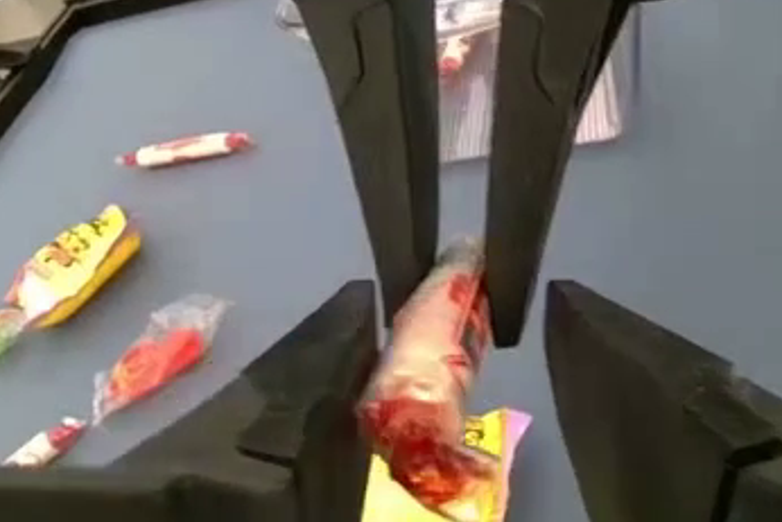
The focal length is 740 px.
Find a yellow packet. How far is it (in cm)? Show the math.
Position in the image: (73, 263)
Opposite edges: (25, 313), (126, 212)
Apparent size = sqrt((126 - 25)**2 + (313 - 212)**2) = 143 px
Actual size ~ 7.2 cm
Distance = focal length * actual size / apparent size = 740 * 7.2 / 143 = 37.3 cm
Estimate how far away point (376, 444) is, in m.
0.079
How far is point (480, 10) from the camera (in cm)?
33.6
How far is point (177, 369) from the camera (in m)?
0.327
